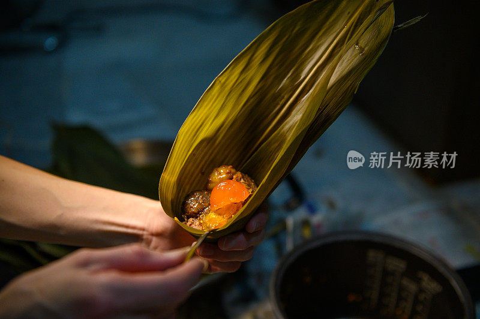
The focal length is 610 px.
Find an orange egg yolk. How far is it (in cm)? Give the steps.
Position in the image: (228, 196)
Endpoints: (210, 208), (245, 186)
Span in pixels = √((245 − 210)² + (208 − 186)²) = 41 px
Actual span ≈ 3.2 cm
Depth = focal length × actual span / span in pixels = 610 × 3.2 / 41 = 47.6 cm
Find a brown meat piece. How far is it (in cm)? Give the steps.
Position in the image: (195, 204)
Endpoints: (182, 216), (209, 192)
Span in pixels = √((209 − 182)² + (216 − 192)²) = 36 px
Actual span ≈ 2.9 cm
Depth = focal length × actual span / span in pixels = 610 × 2.9 / 36 = 49.1 cm
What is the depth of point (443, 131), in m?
0.682
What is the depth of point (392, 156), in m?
0.719
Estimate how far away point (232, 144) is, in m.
0.517
